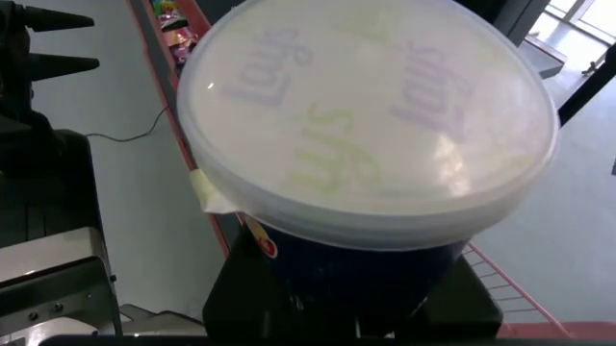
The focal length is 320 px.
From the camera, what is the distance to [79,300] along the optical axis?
1.312 feet

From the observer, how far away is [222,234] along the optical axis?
3.818 feet

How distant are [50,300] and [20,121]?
23.0cm

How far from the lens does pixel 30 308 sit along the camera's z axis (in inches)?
15.04

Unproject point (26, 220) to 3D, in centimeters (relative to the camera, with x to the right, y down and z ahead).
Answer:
(-37.6, 6.6, 42.2)

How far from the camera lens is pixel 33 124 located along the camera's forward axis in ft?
1.378

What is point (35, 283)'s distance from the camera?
385 mm

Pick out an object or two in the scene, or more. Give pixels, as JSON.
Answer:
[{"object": "lid", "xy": [366, 125]}]

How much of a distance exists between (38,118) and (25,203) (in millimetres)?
118

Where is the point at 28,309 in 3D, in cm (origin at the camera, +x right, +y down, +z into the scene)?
(-33.6, 16.7, 38.0)

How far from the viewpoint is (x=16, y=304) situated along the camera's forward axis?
37.7 centimetres

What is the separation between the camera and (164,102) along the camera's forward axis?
1.631 metres

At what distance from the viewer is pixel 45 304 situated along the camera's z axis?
387 mm
